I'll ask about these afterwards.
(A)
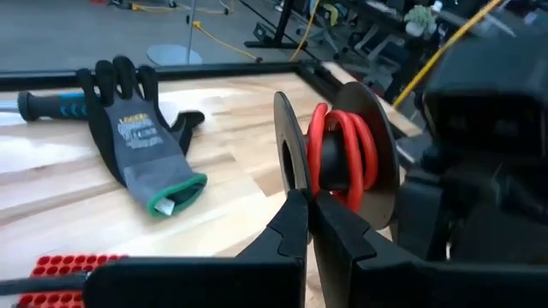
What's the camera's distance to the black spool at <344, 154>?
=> About 12.4 centimetres.
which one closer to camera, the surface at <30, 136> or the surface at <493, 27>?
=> The surface at <30, 136> is in front.
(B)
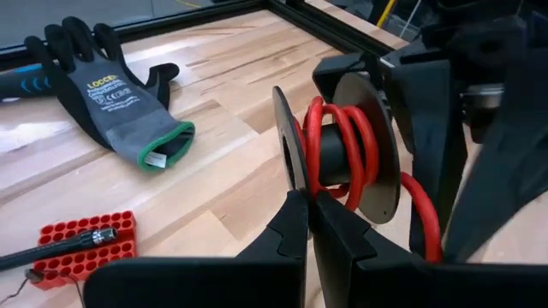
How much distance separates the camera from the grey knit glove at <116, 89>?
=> That's 31.6 centimetres.
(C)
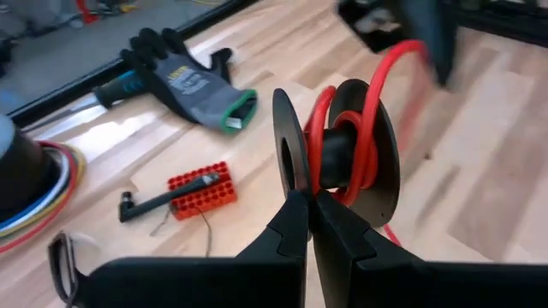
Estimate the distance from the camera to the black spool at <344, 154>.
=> Estimated at 12.5 centimetres.
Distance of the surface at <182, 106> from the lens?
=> It's 36.1 centimetres away.
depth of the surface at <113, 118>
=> It's about 38.4 centimetres away.
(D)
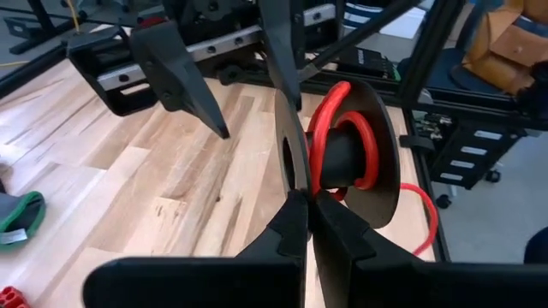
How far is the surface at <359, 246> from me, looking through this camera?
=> The depth is 6.3 centimetres.
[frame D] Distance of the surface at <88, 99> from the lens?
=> Somewhere near 50.6 centimetres.
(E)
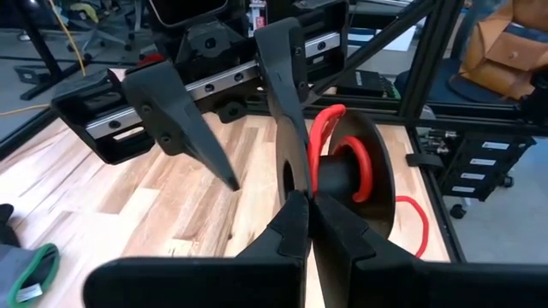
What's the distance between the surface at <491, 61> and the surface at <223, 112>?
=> Looks like 141.3 centimetres.
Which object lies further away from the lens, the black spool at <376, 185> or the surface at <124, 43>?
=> the surface at <124, 43>
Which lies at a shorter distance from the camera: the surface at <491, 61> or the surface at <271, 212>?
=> Going with the surface at <271, 212>.
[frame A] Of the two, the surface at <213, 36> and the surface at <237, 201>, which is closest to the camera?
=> It looks like the surface at <237, 201> is nearer.
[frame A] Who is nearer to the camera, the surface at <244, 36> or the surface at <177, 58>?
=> Looks like the surface at <177, 58>.
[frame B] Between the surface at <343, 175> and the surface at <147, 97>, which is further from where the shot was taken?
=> The surface at <147, 97>.
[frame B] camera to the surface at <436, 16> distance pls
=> Estimated at 13.1 centimetres.
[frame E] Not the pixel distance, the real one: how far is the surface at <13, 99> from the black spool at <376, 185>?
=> Approximately 310.7 centimetres.
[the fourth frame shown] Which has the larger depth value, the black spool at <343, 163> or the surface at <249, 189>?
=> It would be the surface at <249, 189>.
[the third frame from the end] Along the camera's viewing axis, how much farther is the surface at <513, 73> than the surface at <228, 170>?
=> By about 6.4 centimetres.
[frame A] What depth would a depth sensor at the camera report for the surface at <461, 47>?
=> 12.2 centimetres from the camera.
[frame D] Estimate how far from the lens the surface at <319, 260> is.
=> 8.7 centimetres.
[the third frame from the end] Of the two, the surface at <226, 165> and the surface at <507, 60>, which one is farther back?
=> The more distant is the surface at <507, 60>.
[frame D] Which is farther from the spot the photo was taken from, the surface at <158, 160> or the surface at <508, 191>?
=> That would be the surface at <508, 191>.
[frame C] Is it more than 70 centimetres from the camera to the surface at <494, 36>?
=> No.
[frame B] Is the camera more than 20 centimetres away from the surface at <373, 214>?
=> No.
